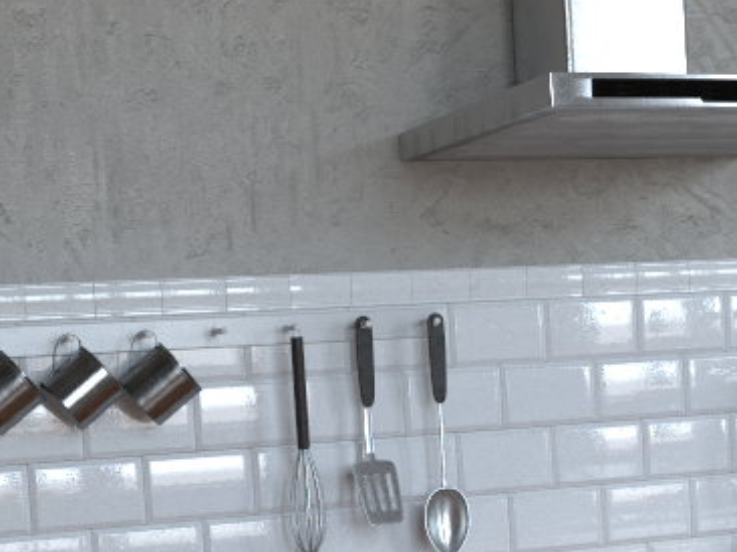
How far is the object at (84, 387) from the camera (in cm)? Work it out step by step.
Edge pixels: (57, 341), (115, 400)
True span ~ 13.8 cm
Apparent span = sqrt((115 - 57)**2 + (400 - 341)**2) = 83 px
Focal length ~ 1780 px
Depth = focal length * true span / apparent span = 1780 * 13.8 / 83 = 296.0 cm
